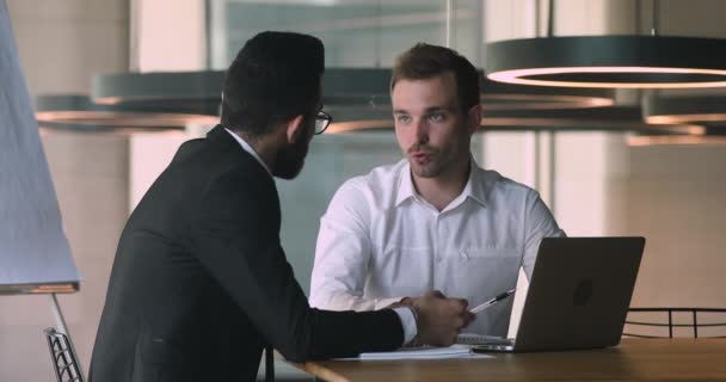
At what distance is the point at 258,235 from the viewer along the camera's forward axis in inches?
148

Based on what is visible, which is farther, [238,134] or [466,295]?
[466,295]

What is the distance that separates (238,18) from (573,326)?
4.38m

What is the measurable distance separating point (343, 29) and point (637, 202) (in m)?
2.01

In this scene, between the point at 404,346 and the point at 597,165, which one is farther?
the point at 597,165

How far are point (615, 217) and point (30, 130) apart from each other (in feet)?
22.8

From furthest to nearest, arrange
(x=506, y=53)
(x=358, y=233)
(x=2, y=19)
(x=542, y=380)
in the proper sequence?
(x=506, y=53) → (x=358, y=233) → (x=542, y=380) → (x=2, y=19)

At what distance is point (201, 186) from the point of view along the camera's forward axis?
385 cm

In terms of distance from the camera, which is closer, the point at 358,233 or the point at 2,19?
the point at 2,19

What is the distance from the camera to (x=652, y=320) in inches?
372

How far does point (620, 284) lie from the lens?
14.5 feet

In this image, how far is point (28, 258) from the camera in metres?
2.76

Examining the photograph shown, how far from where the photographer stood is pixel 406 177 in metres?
5.31

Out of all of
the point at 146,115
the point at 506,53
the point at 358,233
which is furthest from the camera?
the point at 146,115

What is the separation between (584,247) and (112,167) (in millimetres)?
4452

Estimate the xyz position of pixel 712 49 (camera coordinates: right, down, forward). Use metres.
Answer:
(1.17, -0.48, 6.15)

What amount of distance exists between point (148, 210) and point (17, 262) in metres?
1.21

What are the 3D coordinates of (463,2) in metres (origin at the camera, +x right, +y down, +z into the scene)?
(0.48, -0.90, 8.77)

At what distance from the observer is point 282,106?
4015 mm

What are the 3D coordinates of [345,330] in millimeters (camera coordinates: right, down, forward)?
(-37, 296, 3891)

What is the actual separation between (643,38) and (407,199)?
1207 mm

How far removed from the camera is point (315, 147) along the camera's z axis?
28.0ft

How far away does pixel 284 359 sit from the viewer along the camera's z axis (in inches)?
158
